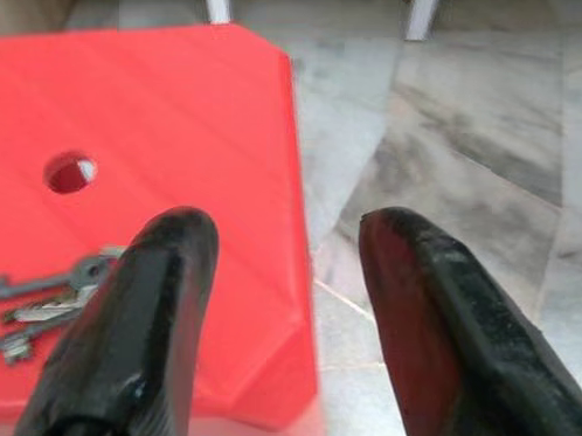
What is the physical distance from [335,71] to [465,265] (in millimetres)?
955

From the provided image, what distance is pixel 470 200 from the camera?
80.6 centimetres

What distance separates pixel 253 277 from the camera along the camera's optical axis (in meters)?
0.222

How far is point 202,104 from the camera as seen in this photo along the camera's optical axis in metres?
0.286

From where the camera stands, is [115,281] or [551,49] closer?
[115,281]

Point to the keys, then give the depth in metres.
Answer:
(47, 312), 0.211 metres

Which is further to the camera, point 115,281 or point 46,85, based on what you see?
point 46,85

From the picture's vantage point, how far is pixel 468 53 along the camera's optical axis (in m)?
0.994

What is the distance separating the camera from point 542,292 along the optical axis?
0.718 m

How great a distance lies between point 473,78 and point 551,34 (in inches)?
8.86

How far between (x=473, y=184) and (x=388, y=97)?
24.1 cm

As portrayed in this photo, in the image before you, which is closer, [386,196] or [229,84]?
[229,84]

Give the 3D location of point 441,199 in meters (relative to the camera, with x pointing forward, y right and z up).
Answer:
(0.807, 0.252, 0.031)

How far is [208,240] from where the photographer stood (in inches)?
3.53

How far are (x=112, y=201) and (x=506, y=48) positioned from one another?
0.989 m

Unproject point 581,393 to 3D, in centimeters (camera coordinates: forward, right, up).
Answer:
(6.1, 3.7, -2.2)

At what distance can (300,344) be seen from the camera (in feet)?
0.730

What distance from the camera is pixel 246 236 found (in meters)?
0.234
